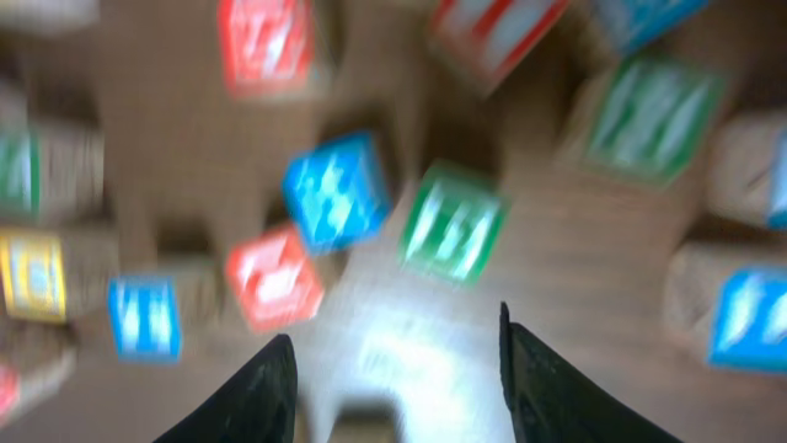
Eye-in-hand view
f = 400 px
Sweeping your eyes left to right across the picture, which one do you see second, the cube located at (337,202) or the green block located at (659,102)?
the green block
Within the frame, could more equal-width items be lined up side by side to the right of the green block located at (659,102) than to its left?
no
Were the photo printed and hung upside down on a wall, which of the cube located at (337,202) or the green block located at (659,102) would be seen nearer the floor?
the green block
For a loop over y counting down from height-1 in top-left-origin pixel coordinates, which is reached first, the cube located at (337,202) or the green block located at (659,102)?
the cube
